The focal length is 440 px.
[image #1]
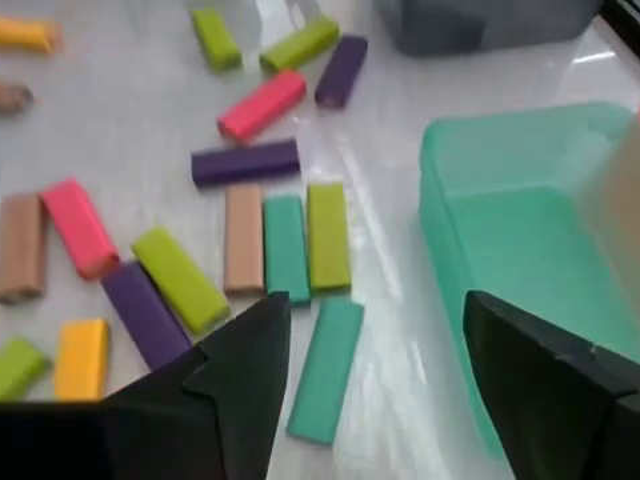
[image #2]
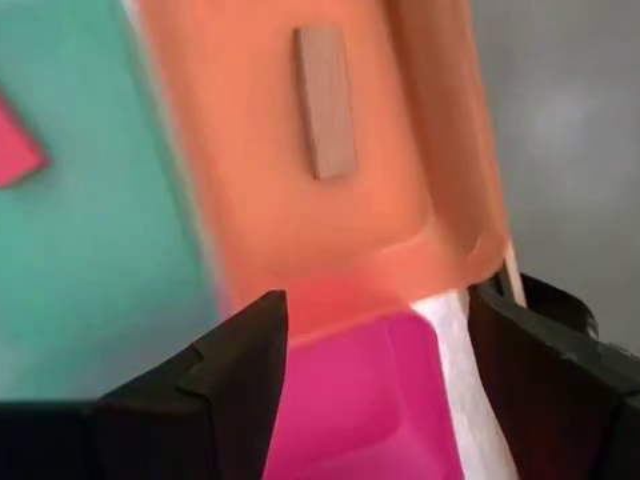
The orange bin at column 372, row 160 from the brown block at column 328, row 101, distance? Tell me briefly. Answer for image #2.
~4.2 cm
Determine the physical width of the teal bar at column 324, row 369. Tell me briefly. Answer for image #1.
Just about 2.4 cm.
